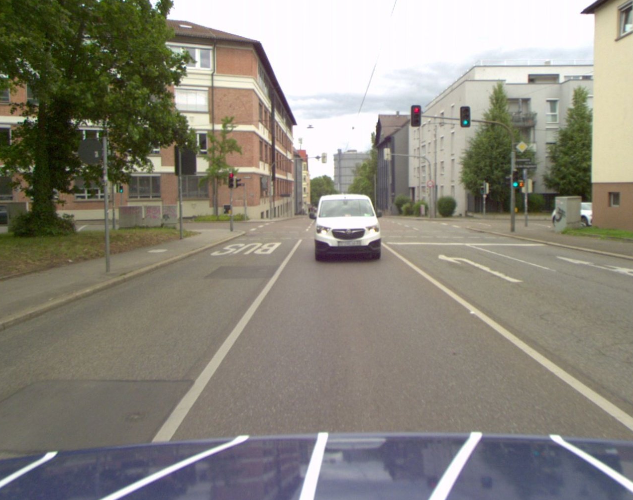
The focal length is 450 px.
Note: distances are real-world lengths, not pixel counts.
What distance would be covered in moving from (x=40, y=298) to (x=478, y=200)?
3794 cm

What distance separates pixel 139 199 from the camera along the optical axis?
123 ft

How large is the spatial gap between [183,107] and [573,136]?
3333 centimetres

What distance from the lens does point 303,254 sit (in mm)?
14821

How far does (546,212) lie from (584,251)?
2723 centimetres

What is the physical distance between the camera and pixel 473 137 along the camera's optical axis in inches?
1623

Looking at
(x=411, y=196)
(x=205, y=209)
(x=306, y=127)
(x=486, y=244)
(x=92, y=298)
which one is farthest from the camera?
(x=411, y=196)

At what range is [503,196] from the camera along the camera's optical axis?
3848 cm

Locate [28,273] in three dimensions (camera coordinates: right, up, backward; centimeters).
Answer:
(-637, -48, -1022)

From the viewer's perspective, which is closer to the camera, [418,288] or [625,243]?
[418,288]

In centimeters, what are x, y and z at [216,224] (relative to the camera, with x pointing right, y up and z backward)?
(-711, 195, -3245)

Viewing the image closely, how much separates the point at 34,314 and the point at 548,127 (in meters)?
46.1

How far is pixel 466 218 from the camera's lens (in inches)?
1531

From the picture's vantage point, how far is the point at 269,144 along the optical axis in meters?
50.1

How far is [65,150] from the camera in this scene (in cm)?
1641

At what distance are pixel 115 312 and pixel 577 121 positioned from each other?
41.3m

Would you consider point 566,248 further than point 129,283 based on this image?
Yes

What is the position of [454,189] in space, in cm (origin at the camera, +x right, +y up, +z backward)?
(1441, 639, -4667)

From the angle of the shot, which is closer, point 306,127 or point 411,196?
point 306,127

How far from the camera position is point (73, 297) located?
8236 mm

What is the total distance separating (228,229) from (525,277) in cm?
2035

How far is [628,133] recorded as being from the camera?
19.7 meters

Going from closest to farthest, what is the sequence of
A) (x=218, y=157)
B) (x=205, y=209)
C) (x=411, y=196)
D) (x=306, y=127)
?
(x=306, y=127)
(x=218, y=157)
(x=205, y=209)
(x=411, y=196)
